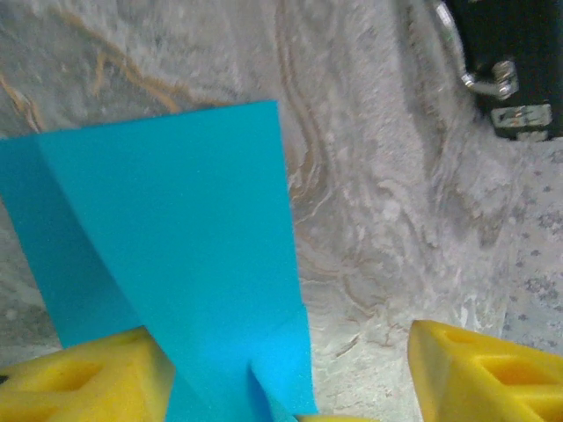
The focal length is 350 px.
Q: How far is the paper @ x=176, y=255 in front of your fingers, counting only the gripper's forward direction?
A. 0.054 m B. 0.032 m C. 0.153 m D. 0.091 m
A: B
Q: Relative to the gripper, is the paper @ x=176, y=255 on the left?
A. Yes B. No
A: A
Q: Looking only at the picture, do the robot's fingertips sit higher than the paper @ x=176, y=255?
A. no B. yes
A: A
